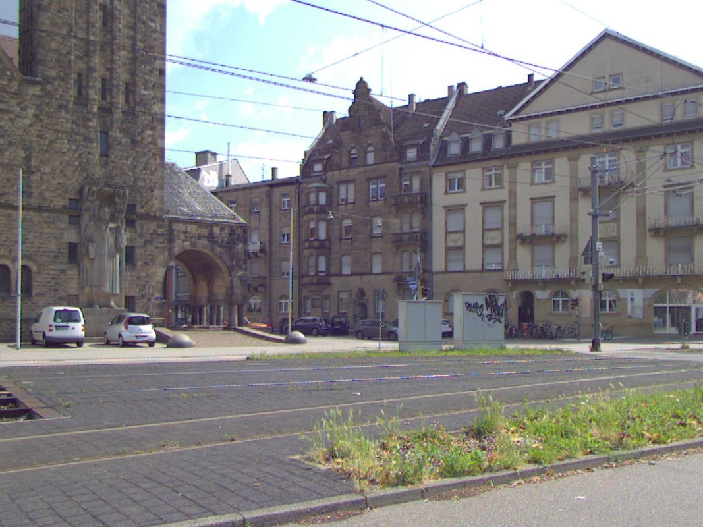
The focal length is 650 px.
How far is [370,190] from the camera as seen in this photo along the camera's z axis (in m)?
69.2

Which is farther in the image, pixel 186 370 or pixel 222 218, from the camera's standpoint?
pixel 222 218

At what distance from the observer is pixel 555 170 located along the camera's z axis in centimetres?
5770

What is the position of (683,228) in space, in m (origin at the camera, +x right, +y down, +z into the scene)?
(25.34, -2.49, 52.87)

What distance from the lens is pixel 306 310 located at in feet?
226

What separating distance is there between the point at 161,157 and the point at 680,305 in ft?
133

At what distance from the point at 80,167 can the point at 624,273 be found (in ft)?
138

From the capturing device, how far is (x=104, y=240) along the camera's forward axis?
3416cm

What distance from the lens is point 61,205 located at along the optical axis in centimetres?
3342

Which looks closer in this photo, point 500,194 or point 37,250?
point 37,250

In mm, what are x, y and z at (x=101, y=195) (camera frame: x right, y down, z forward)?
(-13820, -3604, 34815)

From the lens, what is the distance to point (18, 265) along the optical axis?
106ft

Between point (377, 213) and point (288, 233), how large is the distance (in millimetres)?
10725

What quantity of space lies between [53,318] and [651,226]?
4524 cm

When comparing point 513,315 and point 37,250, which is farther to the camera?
point 513,315

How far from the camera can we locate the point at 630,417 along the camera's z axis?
7.83 meters

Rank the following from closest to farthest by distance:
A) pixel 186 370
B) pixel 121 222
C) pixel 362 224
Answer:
pixel 186 370 → pixel 121 222 → pixel 362 224

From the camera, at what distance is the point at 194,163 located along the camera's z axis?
78.9 metres

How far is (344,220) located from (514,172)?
19364 millimetres

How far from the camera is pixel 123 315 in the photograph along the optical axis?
2989cm

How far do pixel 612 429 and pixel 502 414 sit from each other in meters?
1.27

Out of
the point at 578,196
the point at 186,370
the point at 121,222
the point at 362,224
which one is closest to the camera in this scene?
the point at 186,370

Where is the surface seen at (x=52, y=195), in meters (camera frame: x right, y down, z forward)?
(-15.84, -3.45, 33.23)
